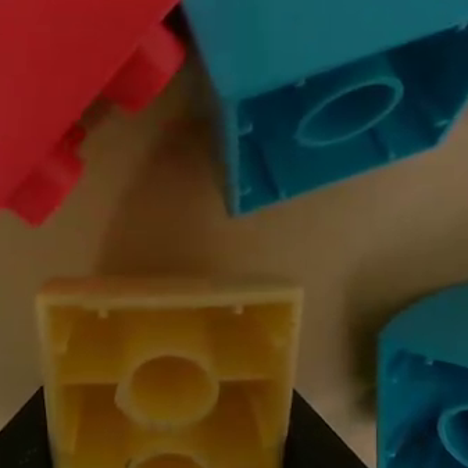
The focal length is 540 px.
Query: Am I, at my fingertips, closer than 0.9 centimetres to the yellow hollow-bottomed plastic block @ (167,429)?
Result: Nope.
